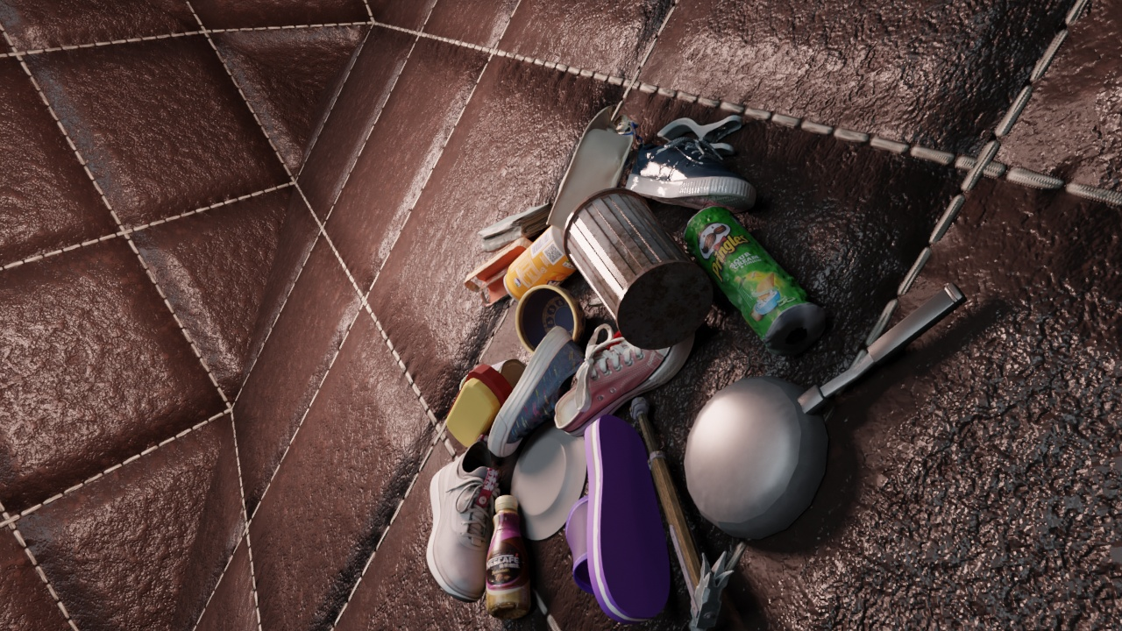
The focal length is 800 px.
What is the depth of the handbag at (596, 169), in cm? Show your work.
Edges: (612, 106), (558, 228)
Physical size across the view ~ 20.5 cm
Apparent size = sqrt((612 - 558)**2 + (228 - 106)**2) = 133 px
Distance = focal length * physical size / apparent size = 800 * 20.5 / 133 = 123.3 cm
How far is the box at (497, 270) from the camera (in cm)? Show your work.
Edges: (469, 289), (531, 242)
Physical size across the view ~ 13.9 cm
Apparent size = sqrt((531 - 469)**2 + (289 - 242)**2) = 78 px
Distance = focal length * physical size / apparent size = 800 * 13.9 / 78 = 142.6 cm
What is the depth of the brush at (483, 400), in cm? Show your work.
Edges: (502, 365), (457, 440)
Physical size across the view ~ 13.8 cm
Apparent size = sqrt((502 - 457)**2 + (440 - 365)**2) = 87 px
Distance = focal length * physical size / apparent size = 800 * 13.8 / 87 = 126.9 cm
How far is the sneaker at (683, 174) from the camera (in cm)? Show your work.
Edges: (631, 169), (756, 193)
Physical size across the view ~ 16.7 cm
Apparent size = sqrt((756 - 631)**2 + (193 - 169)**2) = 127 px
Distance = focal length * physical size / apparent size = 800 * 16.7 / 127 = 105.2 cm
